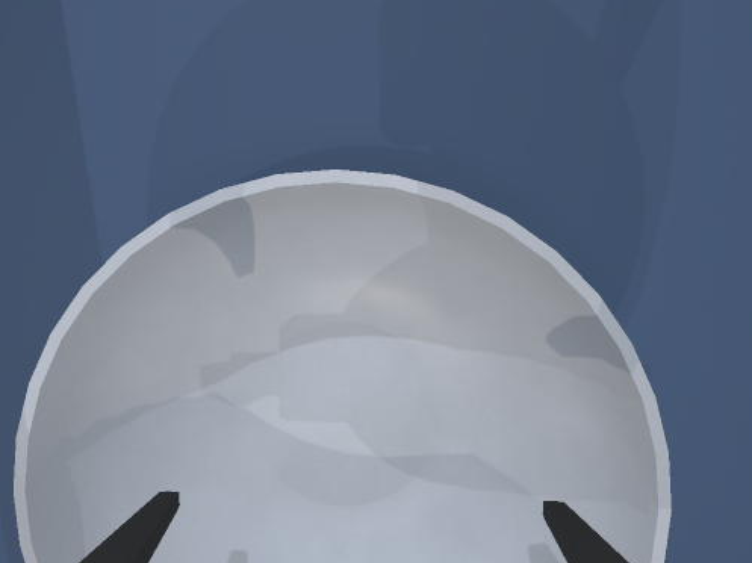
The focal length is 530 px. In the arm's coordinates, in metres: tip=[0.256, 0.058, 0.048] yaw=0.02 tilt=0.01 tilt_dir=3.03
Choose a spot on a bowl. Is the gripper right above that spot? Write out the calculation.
Bowl: at (342, 426)
Where the gripper would land: (362, 416)
Error right in the picture ≈ -0.007 m
Error up in the picture ≈ -0.004 m
Picture right, in the arm's axes = (cos(yaw), sin(yaw)) = (cos(0.02), sin(0.02)) = (1.000, 0.020)
Picture up, in the arm's axes = (-sin(yaw), cos(yaw)) = (-0.020, 1.000)
Move = error right × picture right + error up × picture up = -0.007 × (1.000, 0.020) + (-0.004) × (-0.020, 1.000) = (-0.007, -0.004) m
New position = tip + move = (0.256, 0.058) + (-0.007, -0.004) = (0.249, 0.054) m
Distance to move = √((-0.007)² + (-0.004)²) = 0.008 m
Lined up (within 0.02 m)? 0.008 < 0.02, so yes
